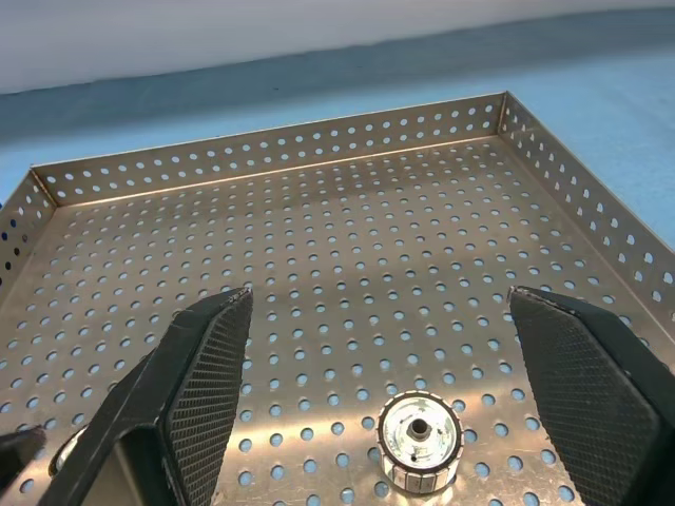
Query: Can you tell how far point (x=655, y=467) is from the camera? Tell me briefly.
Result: 6.0 cm, roughly.
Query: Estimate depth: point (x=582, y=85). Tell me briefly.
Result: 44.1 cm.
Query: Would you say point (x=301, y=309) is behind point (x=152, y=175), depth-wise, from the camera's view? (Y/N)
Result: N
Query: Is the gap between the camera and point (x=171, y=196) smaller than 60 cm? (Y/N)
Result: Y
